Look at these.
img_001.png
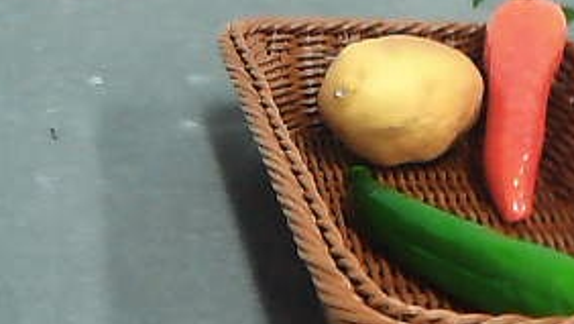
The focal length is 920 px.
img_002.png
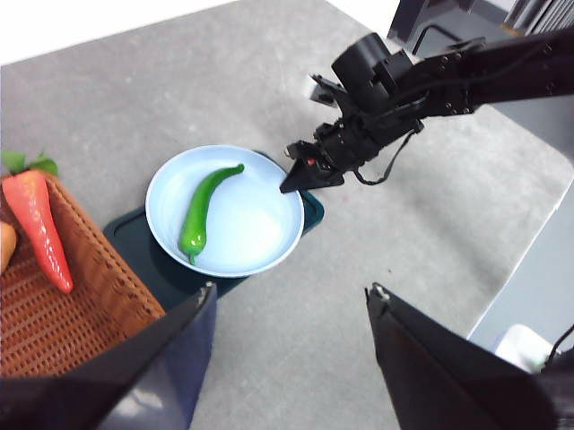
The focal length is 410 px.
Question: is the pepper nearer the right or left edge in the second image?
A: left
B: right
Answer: A

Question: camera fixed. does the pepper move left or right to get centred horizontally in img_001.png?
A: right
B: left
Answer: B

